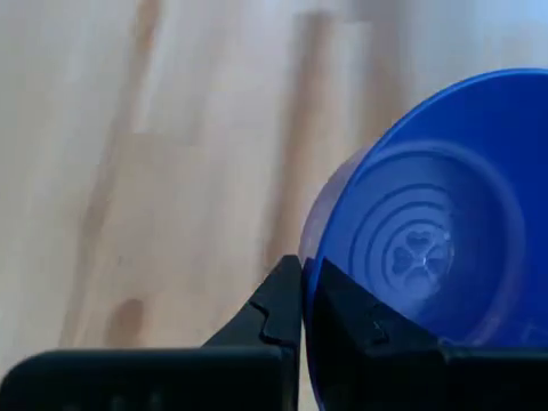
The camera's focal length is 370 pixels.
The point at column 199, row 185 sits 21 cm from the camera.
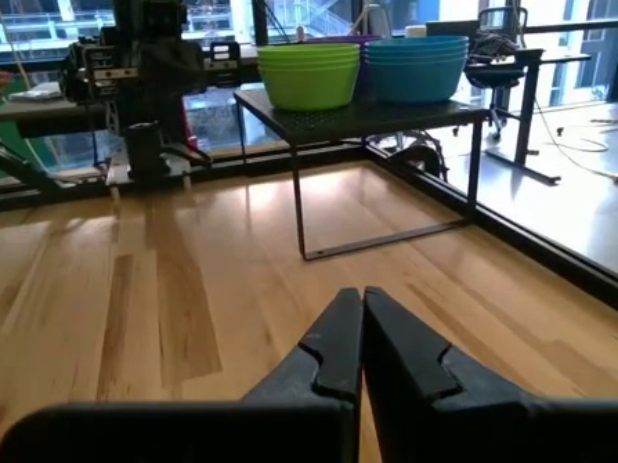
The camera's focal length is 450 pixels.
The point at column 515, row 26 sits 370 cm from the camera.
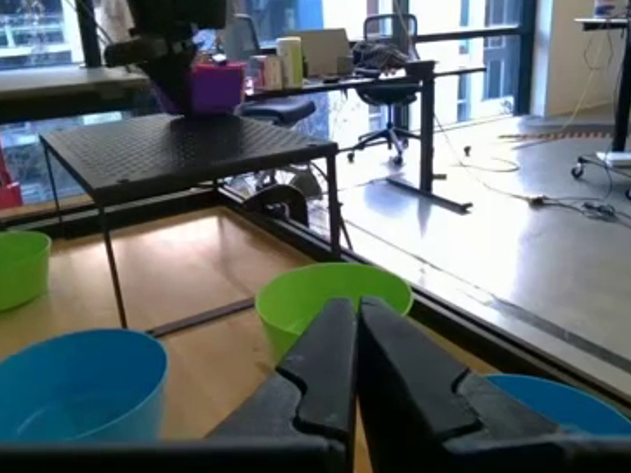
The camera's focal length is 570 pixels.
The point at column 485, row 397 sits 7 cm from the camera.
